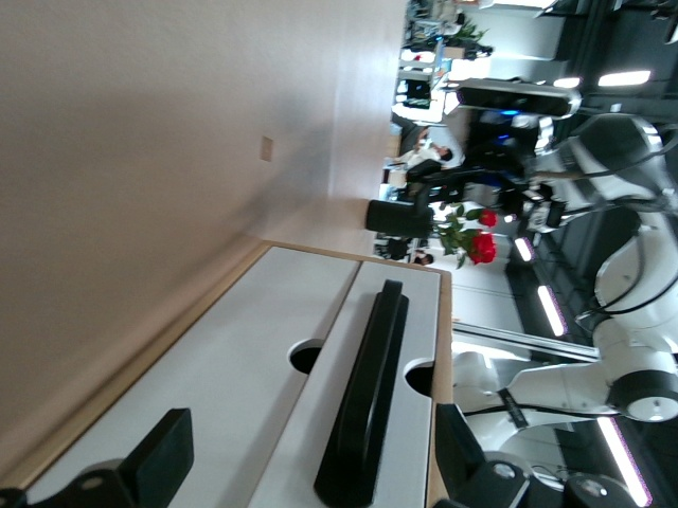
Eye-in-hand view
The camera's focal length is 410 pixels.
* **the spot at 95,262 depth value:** 0.220 metres.
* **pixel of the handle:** 366,409
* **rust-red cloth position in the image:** No rust-red cloth in view.
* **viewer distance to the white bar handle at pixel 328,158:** Not in view.
